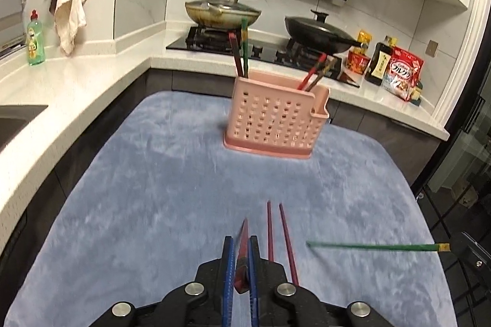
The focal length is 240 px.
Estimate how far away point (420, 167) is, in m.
0.97
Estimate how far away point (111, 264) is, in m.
0.25
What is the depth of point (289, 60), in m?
0.86
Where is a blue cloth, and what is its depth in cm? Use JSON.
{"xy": [154, 207], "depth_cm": 32.4}
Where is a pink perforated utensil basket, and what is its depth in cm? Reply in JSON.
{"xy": [275, 118], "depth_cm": 41.3}
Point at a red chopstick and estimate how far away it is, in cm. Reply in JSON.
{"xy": [318, 64], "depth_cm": 40.1}
